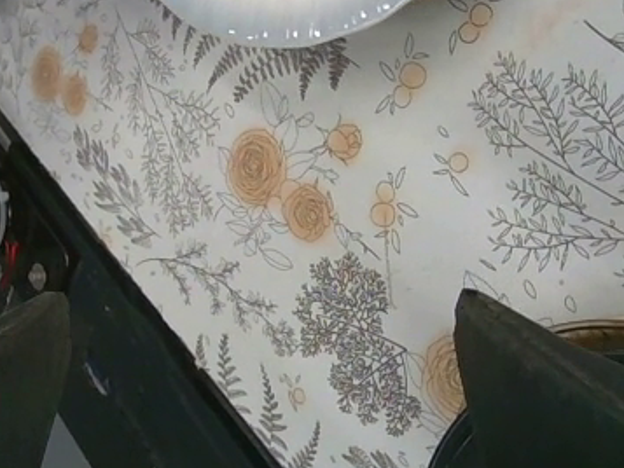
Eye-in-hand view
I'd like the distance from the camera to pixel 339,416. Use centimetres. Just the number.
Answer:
32.5
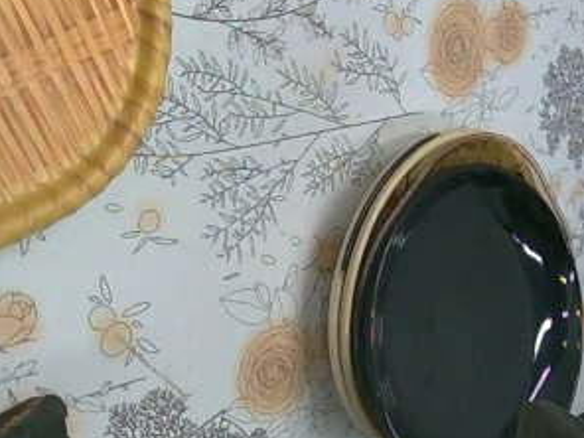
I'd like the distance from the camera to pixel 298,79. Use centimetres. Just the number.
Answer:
30.6
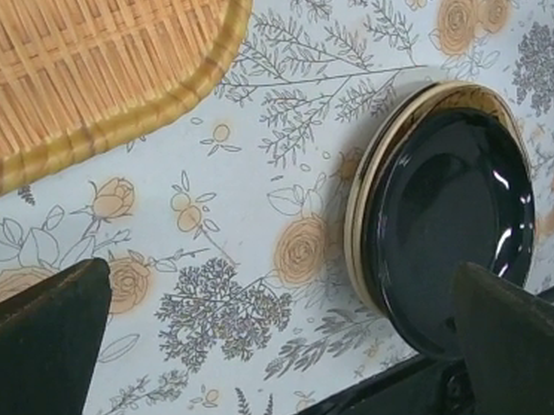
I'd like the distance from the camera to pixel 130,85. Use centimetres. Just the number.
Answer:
21.4
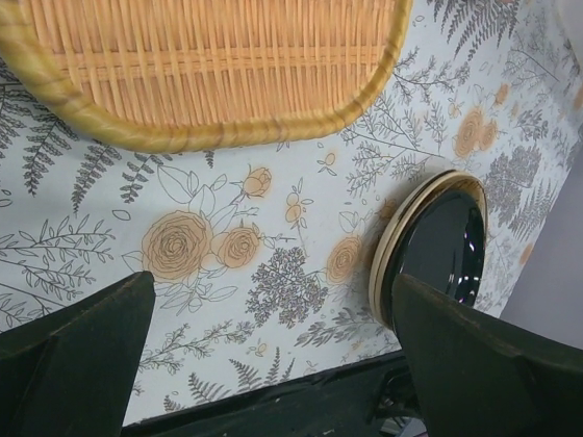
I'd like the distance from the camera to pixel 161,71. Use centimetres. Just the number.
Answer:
15.8
